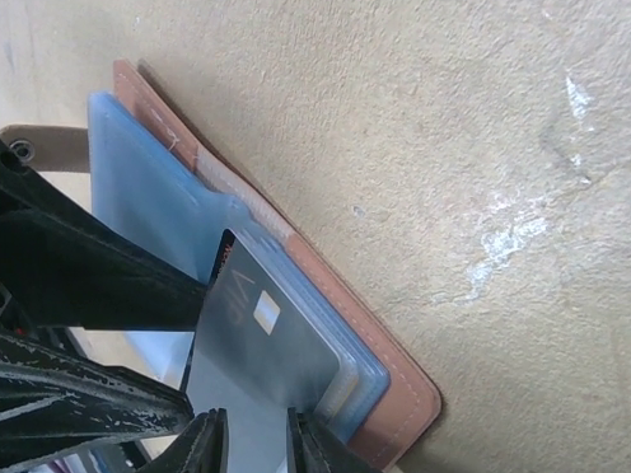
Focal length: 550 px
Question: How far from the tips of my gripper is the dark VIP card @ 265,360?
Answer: 24 millimetres in a straight line.

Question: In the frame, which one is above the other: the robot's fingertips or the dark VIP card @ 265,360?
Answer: In the frame, the dark VIP card @ 265,360 is above the robot's fingertips.

